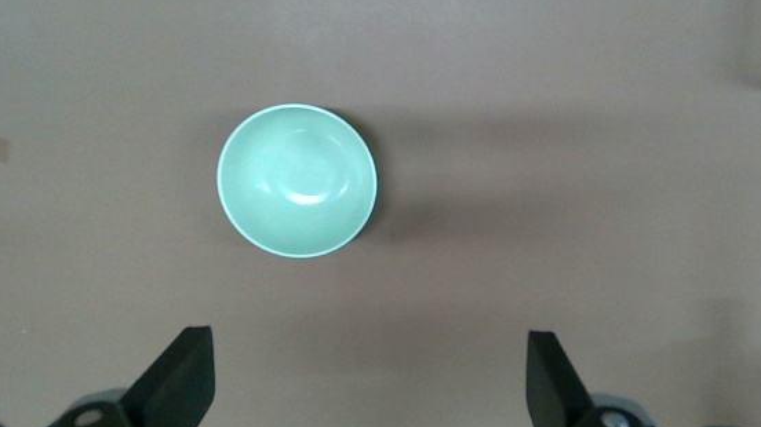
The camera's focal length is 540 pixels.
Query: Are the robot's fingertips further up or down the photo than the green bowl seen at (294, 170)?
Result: down
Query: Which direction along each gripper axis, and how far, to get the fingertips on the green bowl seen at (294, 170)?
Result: 0.093 m left, 0.001 m up and 0.334 m forward
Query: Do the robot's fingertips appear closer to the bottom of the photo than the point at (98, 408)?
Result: no
